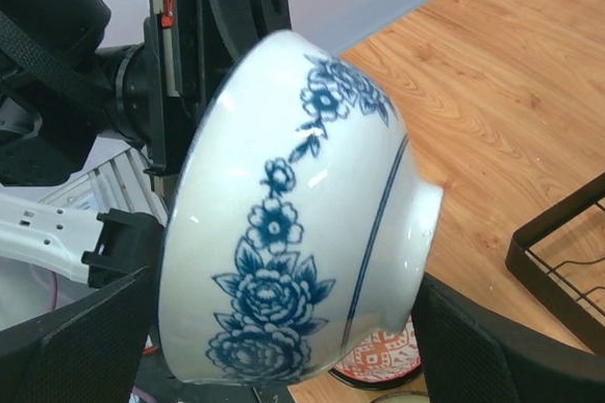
Prompt: In the real world, how wide is the blue-and-white floral bowl in cm?
Response: approximately 6.4 cm

